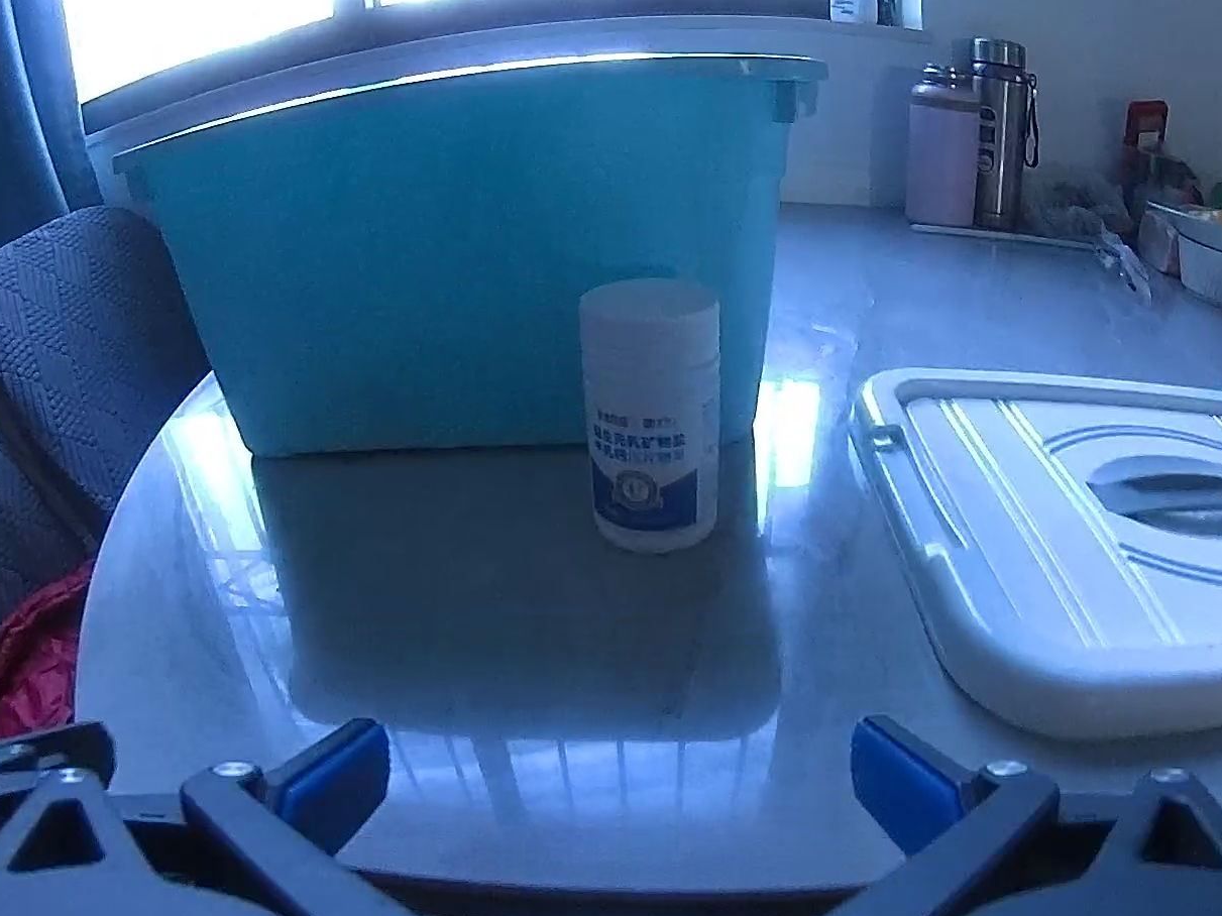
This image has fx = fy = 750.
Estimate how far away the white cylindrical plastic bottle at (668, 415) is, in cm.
25.7
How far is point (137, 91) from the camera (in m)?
0.791
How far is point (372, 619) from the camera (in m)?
0.257
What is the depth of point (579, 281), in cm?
28.4
